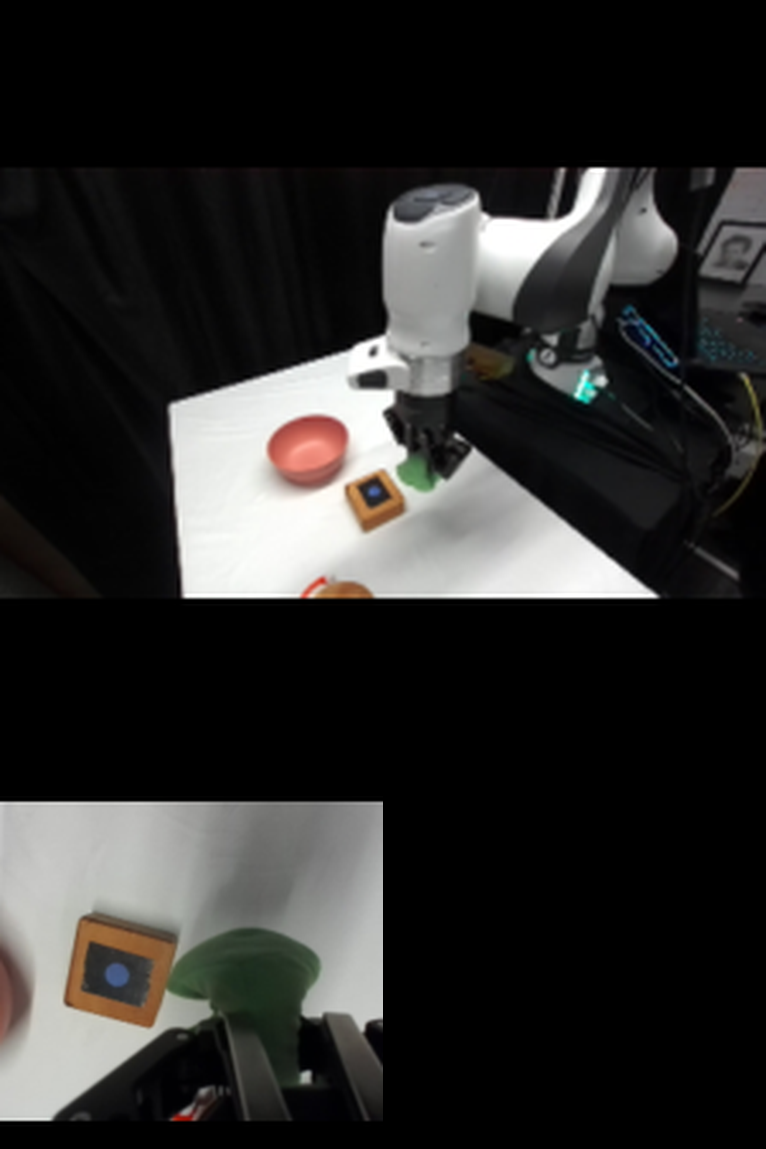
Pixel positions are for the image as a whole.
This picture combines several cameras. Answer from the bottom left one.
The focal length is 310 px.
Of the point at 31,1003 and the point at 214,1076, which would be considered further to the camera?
the point at 31,1003

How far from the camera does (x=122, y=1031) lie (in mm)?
330

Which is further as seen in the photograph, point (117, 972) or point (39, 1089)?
point (39, 1089)

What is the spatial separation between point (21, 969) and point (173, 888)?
0.589ft

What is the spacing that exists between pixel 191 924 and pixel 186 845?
0.240ft

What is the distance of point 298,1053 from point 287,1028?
1.1 centimetres

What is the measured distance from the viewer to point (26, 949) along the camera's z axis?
312 mm

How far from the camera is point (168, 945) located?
0.891 feet

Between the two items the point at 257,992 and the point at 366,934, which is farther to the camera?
the point at 366,934

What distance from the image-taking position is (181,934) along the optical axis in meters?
0.305

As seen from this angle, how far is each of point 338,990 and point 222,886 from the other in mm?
160

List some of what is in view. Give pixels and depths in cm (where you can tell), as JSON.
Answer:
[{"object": "orange block", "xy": [120, 972], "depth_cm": 27.8}, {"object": "green triangle", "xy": [244, 975]}]

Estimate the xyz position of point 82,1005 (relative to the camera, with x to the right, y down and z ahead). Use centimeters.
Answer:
(-10.2, 4.5, 28.5)

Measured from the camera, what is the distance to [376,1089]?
0.077 meters

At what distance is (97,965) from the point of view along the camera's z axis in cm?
27.6

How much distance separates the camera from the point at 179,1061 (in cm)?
10.3

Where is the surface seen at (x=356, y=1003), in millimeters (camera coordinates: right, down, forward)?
(171, 48, 319)

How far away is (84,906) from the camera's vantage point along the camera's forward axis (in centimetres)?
30.2
